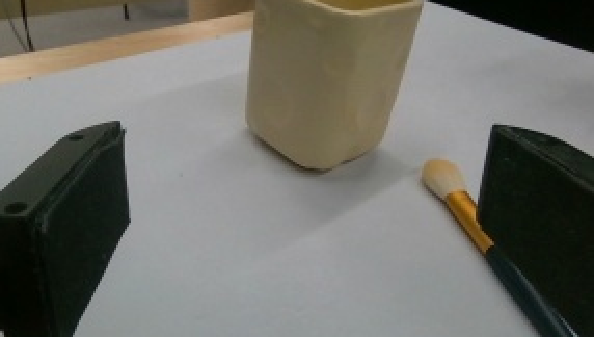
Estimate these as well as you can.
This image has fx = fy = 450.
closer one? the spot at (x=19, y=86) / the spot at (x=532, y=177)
The spot at (x=532, y=177)

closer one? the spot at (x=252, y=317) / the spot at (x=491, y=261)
The spot at (x=252, y=317)

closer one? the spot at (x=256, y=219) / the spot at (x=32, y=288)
The spot at (x=32, y=288)

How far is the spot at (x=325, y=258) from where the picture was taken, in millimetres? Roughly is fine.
248 mm

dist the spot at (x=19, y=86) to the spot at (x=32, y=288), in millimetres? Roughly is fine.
354 mm

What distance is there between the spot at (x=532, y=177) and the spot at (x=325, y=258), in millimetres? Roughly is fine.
177 mm

